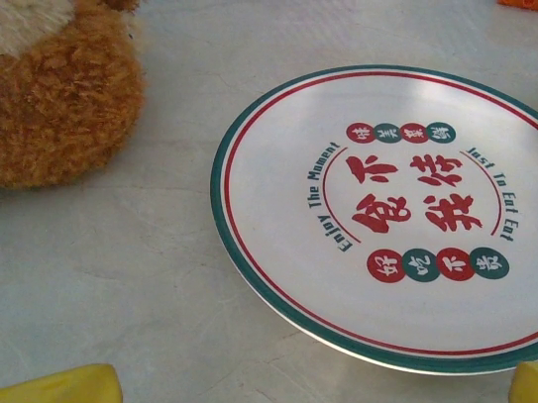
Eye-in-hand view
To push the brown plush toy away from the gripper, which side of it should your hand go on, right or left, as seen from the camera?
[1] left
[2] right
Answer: 2
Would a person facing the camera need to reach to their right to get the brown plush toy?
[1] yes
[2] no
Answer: 1
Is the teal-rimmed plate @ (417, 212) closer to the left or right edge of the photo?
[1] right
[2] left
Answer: 1
